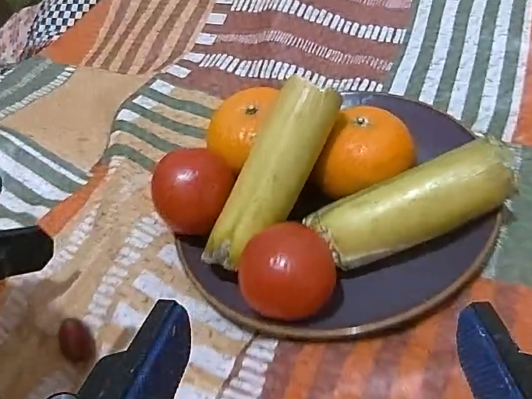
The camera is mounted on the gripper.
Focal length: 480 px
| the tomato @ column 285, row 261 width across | 1.8in |
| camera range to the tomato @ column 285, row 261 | 8.4in |
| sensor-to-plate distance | 9.2in |
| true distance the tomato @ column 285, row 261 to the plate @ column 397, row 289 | 2.3in |
